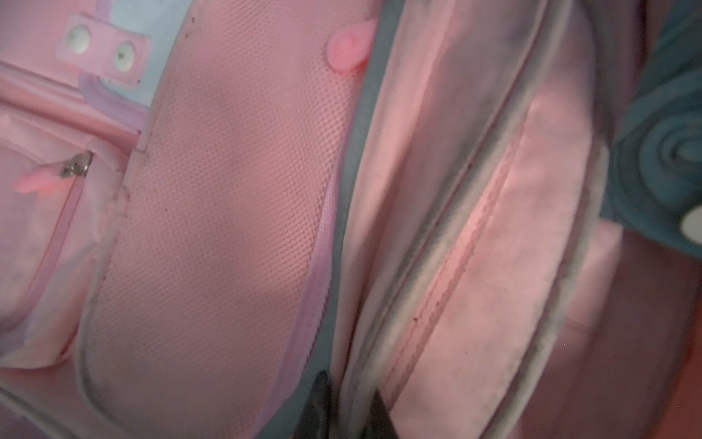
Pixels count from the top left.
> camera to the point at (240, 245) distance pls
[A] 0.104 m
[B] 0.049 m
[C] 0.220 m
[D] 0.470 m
A
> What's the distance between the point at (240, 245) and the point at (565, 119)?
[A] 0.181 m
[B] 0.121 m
B
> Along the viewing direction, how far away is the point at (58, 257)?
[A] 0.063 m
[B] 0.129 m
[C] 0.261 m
B
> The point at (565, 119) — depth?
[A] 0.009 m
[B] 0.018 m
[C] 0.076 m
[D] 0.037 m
C
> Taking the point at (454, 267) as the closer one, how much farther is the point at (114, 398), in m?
0.024 m
